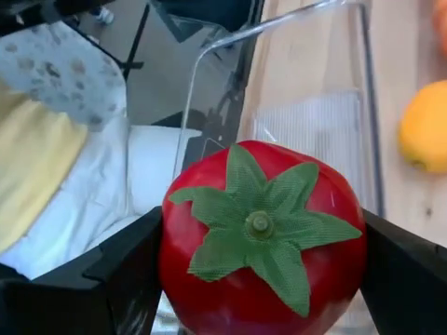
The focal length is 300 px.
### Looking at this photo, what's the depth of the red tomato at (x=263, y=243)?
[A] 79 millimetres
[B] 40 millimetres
[A] 79 millimetres

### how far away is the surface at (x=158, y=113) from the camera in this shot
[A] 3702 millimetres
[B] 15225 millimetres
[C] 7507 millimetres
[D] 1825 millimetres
[D] 1825 millimetres

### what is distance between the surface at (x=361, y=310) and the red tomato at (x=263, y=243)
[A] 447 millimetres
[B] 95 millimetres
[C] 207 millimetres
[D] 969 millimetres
[C] 207 millimetres

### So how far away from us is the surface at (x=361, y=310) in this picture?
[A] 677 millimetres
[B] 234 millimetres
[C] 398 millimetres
[B] 234 millimetres

